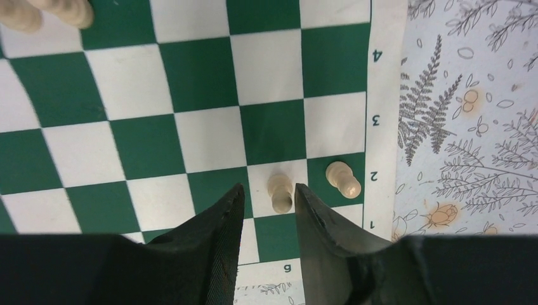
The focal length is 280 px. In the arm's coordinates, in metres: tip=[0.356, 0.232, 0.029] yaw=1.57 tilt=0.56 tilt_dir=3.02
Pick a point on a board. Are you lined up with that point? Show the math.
Board: at (169, 104)
Going straight down, the gripper lands at: (267, 173)
Gap right in the image ≈ -0.055 m
Gap up in the image ≈ 0.044 m
Image right, in the arm's axes = (cos(yaw), sin(yaw)) = (cos(1.57), sin(1.57)) = (0.001, 1.000)
Image up, in the arm's axes = (-sin(yaw), cos(yaw)) = (-1.000, 0.001)
Move = gap right * image right + gap up * image up = -0.055 * (0.001, 1.000) + 0.044 * (-1.000, 0.001) = (-0.044, -0.055) m
New position = tip + move = (0.356, 0.232) + (-0.044, -0.055) = (0.312, 0.177) m
Length of the move = sqrt((-0.044)^2 + (-0.055)^2) = 0.070 m
Lined up (within 0.02 m)? 0.070 >= 0.02, so no
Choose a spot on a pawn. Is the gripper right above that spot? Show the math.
Pawn: at (339, 173)
Going straight down, the gripper lands at: (267, 173)
Gap right in the image ≈ 0.042 m
Gap up in the image ≈ 0.003 m
Image right, in the arm's axes = (cos(yaw), sin(yaw)) = (cos(1.57), sin(1.57)) = (0.001, 1.000)
Image up, in the arm's axes = (-sin(yaw), cos(yaw)) = (-1.000, 0.001)
Move = gap right * image right + gap up * image up = 0.042 * (0.001, 1.000) + 0.003 * (-1.000, 0.001) = (-0.003, 0.042) m
New position = tip + move = (0.356, 0.232) + (-0.003, 0.042) = (0.353, 0.274) m
Length of the move = sqrt((-0.003)^2 + 0.042^2) = 0.042 m
Lined up (within 0.02 m)? 0.042 >= 0.02, so no
